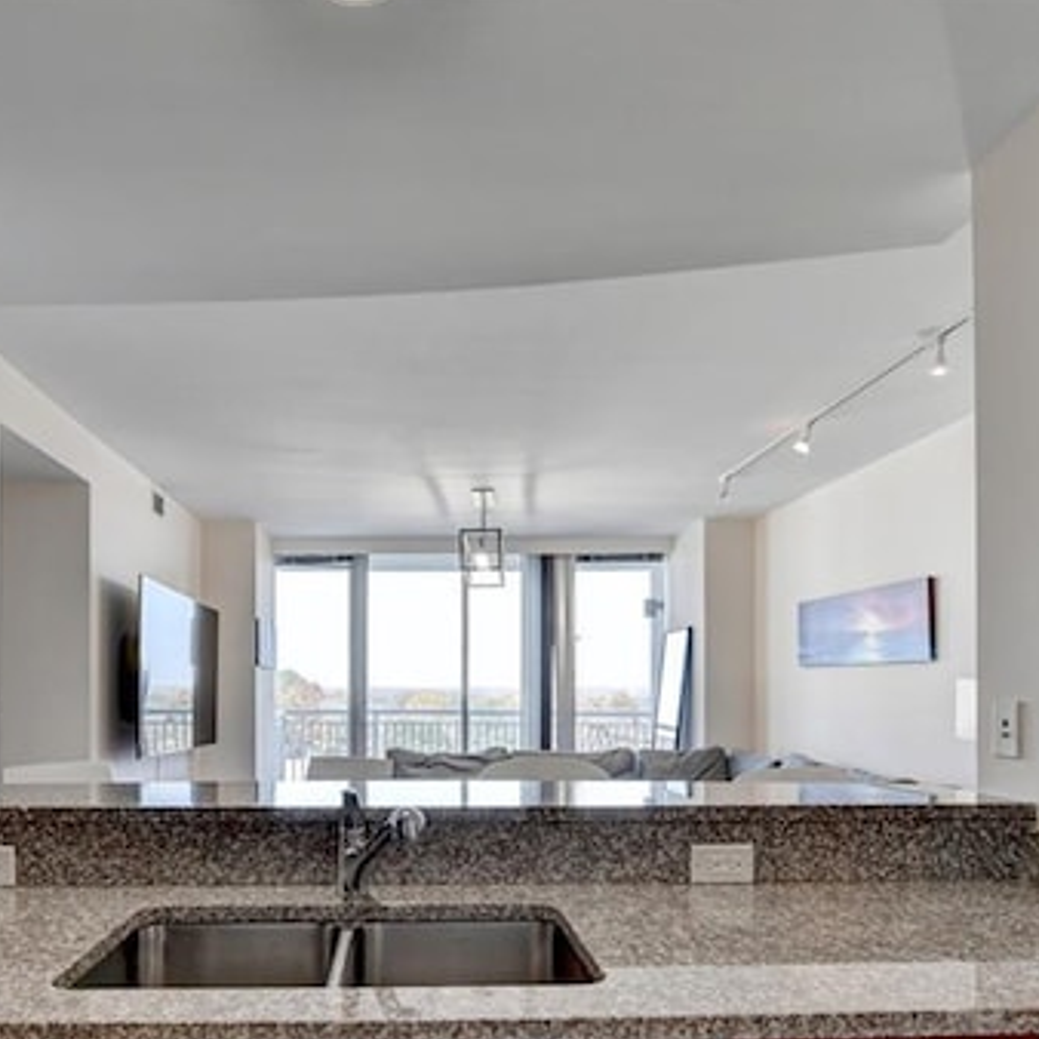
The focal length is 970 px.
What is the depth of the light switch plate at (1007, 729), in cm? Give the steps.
Edges: (1007, 697), (1007, 759)
True span ≈ 11.4 cm
Span in pixels = 759 - 697 = 62 px
Depth = focal length · true span / span in pixels = 970 · 11.4 / 62 = 178.4 cm
